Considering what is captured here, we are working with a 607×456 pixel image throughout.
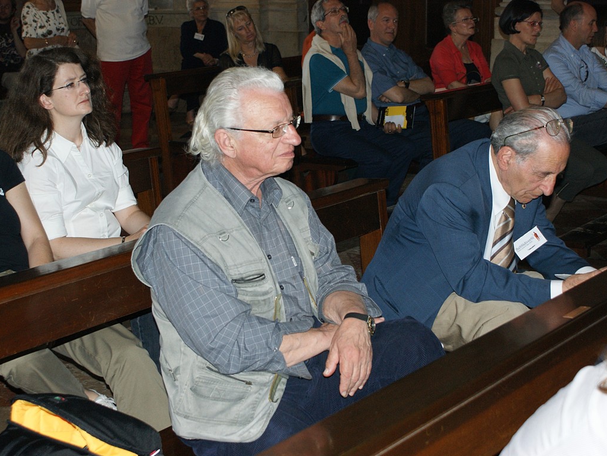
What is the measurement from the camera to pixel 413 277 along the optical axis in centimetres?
229

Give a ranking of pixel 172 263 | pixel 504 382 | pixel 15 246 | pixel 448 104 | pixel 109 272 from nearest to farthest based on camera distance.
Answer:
pixel 504 382
pixel 172 263
pixel 109 272
pixel 15 246
pixel 448 104

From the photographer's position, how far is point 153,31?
31.3ft

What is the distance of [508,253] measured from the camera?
7.84ft

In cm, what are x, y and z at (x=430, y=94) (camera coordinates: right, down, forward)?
(73, -77, 402)

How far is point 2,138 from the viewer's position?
255 centimetres

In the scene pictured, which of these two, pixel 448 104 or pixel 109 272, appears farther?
pixel 448 104

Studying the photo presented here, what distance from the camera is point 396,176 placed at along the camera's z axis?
4.33 metres

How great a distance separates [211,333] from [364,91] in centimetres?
306

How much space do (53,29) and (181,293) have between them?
5.08 metres

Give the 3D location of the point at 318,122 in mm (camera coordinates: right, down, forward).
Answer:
(97, -674, 4473)

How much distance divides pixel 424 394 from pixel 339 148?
3.16m

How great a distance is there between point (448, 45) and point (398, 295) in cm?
327

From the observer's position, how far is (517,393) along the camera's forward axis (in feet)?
4.59

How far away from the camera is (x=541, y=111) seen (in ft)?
7.25

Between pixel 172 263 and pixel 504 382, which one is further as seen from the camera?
pixel 172 263

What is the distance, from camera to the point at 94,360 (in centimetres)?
221

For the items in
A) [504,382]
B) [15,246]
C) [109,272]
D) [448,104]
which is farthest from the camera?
[448,104]

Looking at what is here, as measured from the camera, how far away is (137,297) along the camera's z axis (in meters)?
2.06

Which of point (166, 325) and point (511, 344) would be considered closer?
point (511, 344)

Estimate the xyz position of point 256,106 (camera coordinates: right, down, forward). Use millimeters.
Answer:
(-124, -318, 1831)

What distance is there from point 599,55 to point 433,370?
4350mm

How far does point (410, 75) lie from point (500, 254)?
2764 millimetres
